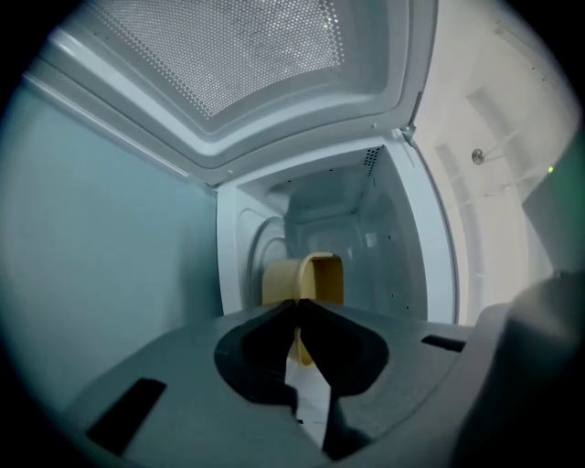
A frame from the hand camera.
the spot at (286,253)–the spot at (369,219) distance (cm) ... 19.4
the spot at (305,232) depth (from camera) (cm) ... 39.5
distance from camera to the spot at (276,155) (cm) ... 13.0
